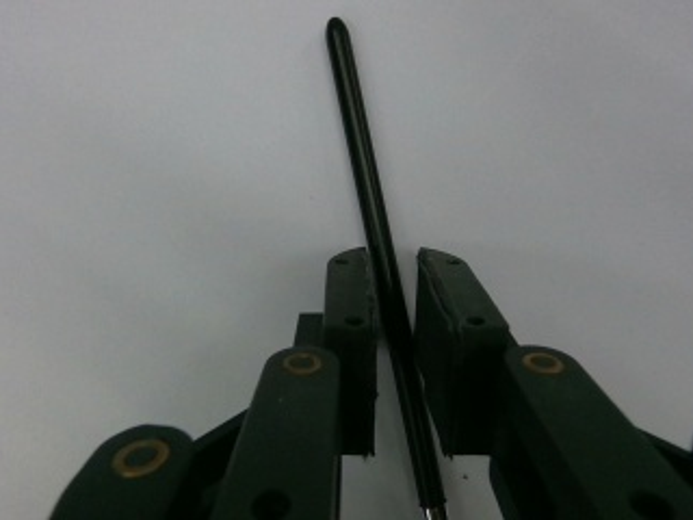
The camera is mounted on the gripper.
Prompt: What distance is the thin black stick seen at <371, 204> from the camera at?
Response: 4.3 inches

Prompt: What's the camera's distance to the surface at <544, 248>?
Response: 4.3 inches

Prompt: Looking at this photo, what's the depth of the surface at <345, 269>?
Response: 3.4 inches

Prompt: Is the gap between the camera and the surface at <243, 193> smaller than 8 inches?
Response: yes

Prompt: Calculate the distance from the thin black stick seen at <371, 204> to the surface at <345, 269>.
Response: 1.1 inches

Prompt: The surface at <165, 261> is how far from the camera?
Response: 4.4 inches

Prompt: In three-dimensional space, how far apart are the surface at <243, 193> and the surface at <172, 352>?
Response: 1.6 inches

